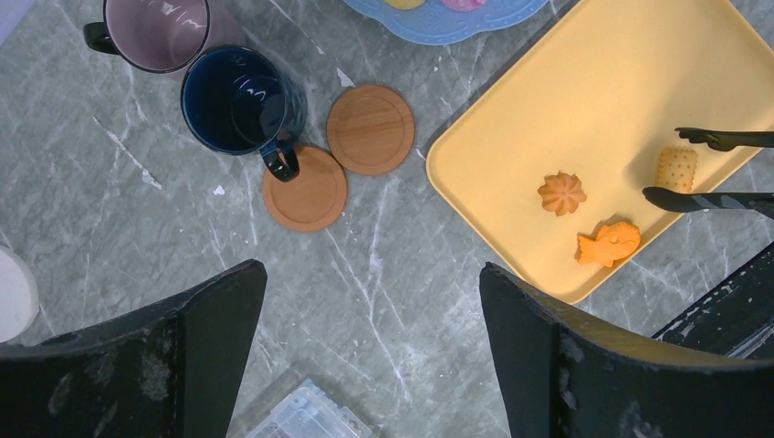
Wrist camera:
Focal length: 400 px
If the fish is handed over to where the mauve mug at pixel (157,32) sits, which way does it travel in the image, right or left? left
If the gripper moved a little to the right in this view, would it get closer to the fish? yes
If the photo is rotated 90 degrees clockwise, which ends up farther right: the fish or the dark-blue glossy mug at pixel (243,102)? the dark-blue glossy mug
